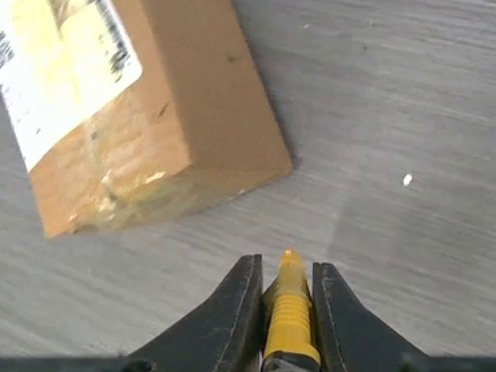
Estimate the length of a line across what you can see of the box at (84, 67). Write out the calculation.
Physical span: about 11.5 cm
Opposite edges: (3, 98), (234, 12)
Span in the image = sqrt((234 - 3)^2 + (98 - 12)^2) = 246 px
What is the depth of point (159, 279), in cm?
29.7
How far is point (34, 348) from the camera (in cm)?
32.1
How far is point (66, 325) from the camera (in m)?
0.315
